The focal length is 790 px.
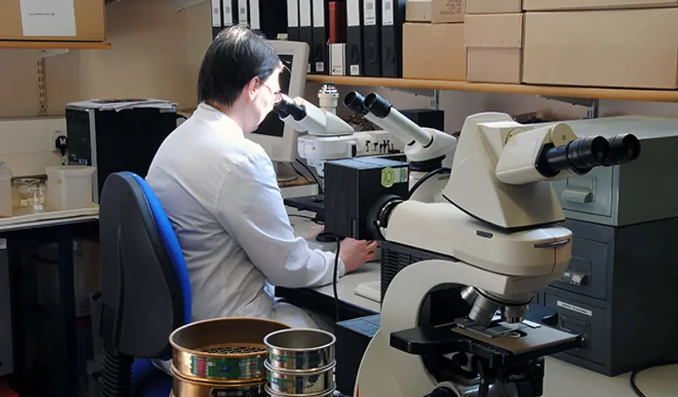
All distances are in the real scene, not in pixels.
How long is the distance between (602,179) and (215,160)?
0.87m

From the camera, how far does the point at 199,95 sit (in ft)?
6.76

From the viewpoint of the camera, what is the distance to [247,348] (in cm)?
105

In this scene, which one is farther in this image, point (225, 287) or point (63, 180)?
point (63, 180)

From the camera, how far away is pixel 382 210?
4.19 ft

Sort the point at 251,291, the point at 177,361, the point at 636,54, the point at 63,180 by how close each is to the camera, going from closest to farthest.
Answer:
the point at 177,361
the point at 636,54
the point at 251,291
the point at 63,180

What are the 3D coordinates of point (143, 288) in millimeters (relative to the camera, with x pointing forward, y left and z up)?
(1779, 439, -203)

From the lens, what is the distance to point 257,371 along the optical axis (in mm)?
931

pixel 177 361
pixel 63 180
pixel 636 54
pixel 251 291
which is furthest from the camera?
pixel 63 180

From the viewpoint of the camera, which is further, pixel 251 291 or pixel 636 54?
pixel 251 291

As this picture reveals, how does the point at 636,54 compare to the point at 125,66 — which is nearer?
the point at 636,54

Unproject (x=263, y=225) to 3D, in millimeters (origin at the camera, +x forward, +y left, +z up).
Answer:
(1860, 178, -63)

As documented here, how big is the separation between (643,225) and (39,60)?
102 inches

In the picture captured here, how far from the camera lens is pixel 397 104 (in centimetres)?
280

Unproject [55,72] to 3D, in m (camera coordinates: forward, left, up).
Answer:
(3.30, 1.18, 0.53)

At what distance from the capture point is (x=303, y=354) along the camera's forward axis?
90cm

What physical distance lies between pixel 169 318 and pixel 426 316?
0.76m

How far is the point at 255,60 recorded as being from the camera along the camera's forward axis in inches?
78.8

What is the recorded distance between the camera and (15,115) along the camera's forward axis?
3.22 m

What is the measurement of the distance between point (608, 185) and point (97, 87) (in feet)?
7.99

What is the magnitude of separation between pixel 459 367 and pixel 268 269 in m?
0.82

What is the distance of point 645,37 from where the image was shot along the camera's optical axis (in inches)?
63.2

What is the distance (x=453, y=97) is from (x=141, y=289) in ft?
4.08
